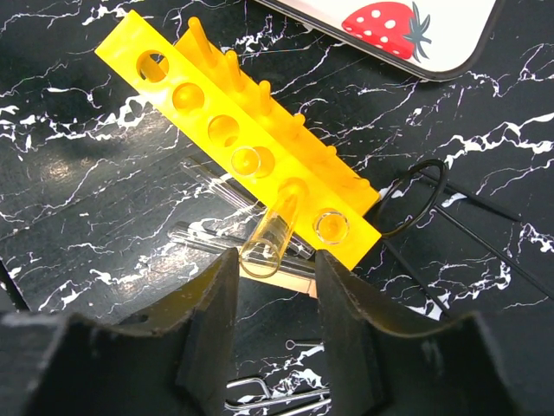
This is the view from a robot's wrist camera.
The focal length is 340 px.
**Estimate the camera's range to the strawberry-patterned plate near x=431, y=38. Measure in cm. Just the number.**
31.6

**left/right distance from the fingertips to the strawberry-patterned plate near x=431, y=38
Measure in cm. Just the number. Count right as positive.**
+14.5

